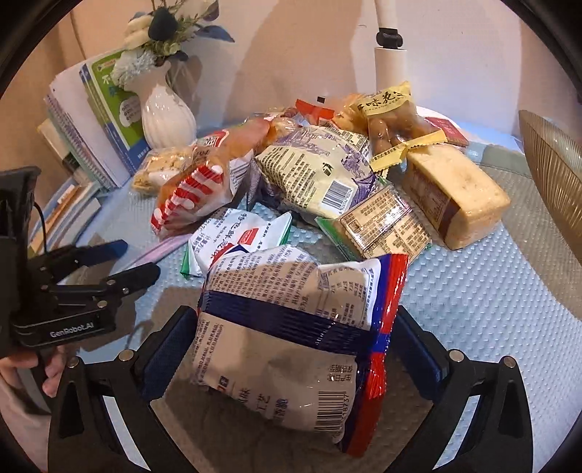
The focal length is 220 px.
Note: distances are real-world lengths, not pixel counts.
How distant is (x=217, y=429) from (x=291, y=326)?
0.262 ft

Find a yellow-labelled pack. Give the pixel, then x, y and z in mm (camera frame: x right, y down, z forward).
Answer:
[393, 120], at (78, -91, 138)

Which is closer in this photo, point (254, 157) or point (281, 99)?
point (254, 157)

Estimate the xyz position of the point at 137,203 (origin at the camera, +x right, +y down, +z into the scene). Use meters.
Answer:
(-0.197, -0.050, 0.238)

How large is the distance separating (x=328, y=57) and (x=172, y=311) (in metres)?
0.386

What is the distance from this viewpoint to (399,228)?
11.4cm

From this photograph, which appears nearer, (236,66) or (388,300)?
(388,300)

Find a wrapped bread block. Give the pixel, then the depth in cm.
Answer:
(458, 197), 10.4 cm

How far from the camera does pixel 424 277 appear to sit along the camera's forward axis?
0.116 metres

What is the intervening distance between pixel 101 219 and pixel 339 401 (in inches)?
15.43

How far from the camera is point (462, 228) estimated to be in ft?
0.345

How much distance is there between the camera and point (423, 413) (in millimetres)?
71

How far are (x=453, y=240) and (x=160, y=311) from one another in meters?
0.205

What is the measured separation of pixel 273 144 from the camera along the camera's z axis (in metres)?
0.159

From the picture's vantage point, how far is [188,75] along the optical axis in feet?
1.068

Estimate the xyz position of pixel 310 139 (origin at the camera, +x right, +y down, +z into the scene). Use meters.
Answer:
(0.015, -0.072, 0.147)

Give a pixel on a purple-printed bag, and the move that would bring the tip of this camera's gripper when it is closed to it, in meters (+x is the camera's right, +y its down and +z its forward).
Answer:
(320, 171), offset (0.019, -0.083, 0.011)

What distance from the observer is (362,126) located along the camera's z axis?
0.164 m

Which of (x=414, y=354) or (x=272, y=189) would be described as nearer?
(x=414, y=354)

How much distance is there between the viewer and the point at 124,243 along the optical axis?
0.186 meters
